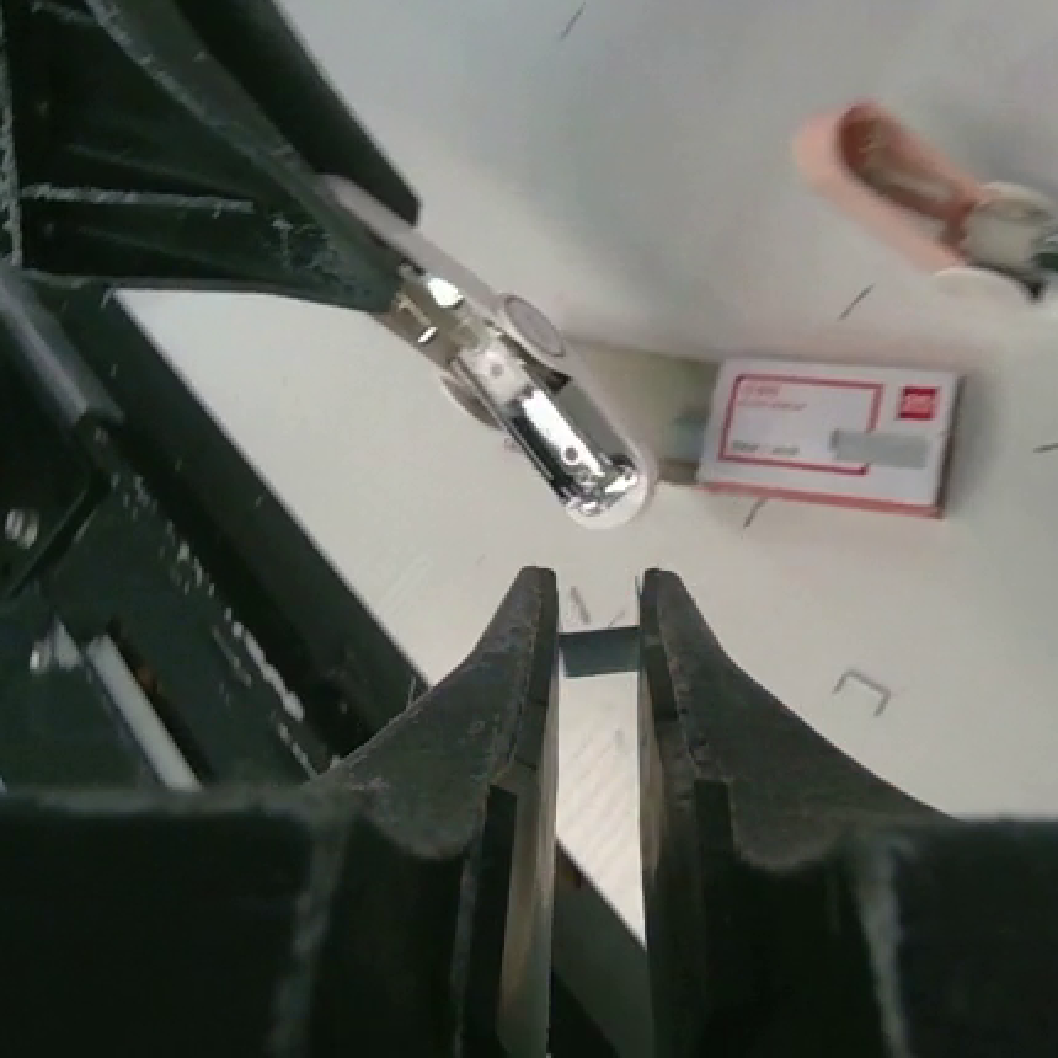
1. What's your best estimate of how long the box is (centimeters)? Digits only.
6.7
2. 2 cm wide hole, the box pass or not
no
3. From this vantage point, how far off is the box (centimeters)? Digits only.
29.0
